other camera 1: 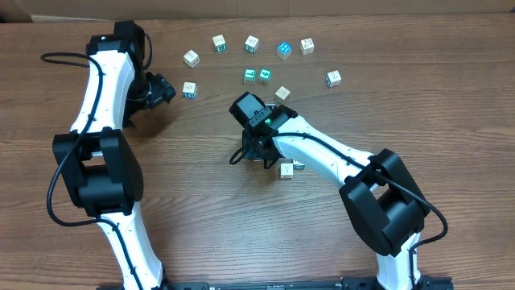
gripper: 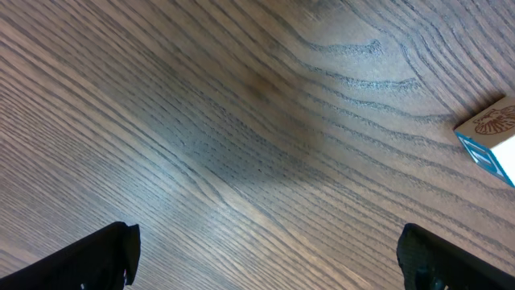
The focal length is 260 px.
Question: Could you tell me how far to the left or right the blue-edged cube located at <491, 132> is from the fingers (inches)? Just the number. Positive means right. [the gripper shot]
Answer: 5

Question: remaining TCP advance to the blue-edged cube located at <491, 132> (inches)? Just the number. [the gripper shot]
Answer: 2

